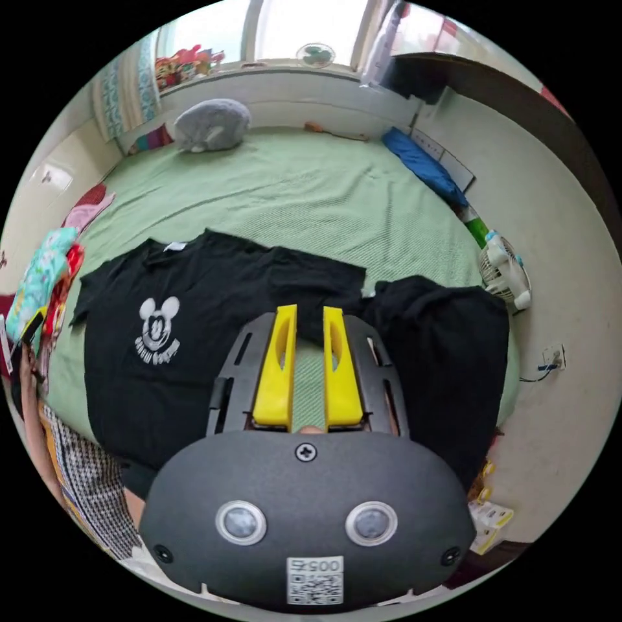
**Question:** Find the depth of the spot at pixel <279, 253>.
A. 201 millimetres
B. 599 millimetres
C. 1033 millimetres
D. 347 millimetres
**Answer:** D

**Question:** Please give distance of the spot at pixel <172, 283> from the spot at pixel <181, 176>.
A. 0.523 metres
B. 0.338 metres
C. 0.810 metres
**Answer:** A

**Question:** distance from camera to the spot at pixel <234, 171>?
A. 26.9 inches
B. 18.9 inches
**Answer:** B

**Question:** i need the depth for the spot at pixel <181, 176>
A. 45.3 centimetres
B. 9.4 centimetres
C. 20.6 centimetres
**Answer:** A

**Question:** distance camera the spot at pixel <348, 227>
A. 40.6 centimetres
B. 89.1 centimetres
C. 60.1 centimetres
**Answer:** A

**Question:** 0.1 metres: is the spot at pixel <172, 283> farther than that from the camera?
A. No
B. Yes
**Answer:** B

